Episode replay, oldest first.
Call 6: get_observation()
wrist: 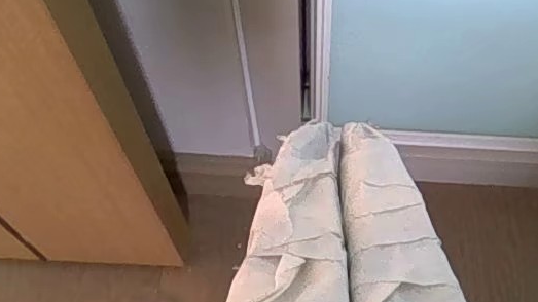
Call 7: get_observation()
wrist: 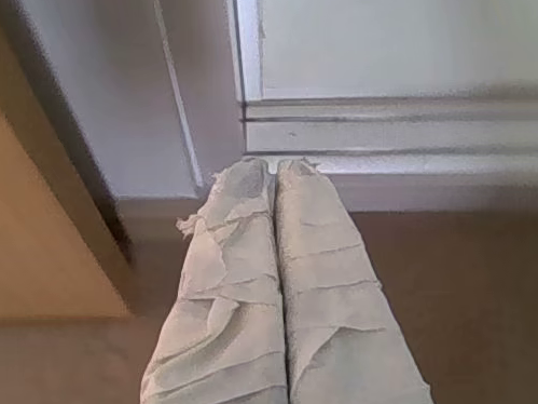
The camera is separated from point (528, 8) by 79.2 cm.
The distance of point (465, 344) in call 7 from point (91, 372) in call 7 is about 36.6 cm.
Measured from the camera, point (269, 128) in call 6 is 68.7 cm away.
